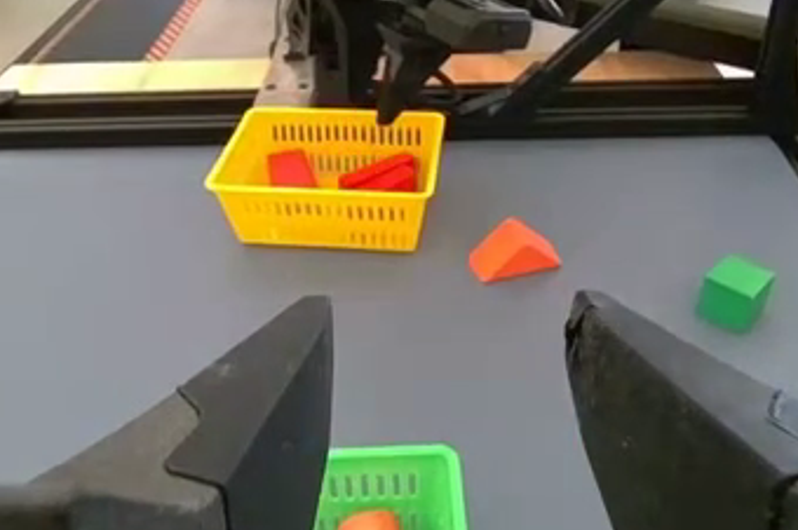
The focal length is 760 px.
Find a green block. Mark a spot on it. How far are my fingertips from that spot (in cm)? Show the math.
Where the fingertips would meet: pixel (451, 341), depth ≈ 11.0 cm
Green block: pixel (735, 289), depth ≈ 44.4 cm
Ahead = object depth - fingertip depth = 44.4 - 11.0 = 33.4 cm
Right of the fingertips ≈ 19.8 cm
Down from the fingertips ≈ 2.8 cm
Straight-line distance = √(ahead² + right² + down²) = √(33.4² + 19.8² + 2.8²) = 38.9 cm
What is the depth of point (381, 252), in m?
0.534
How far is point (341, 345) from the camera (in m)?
0.460
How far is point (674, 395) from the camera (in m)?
0.074
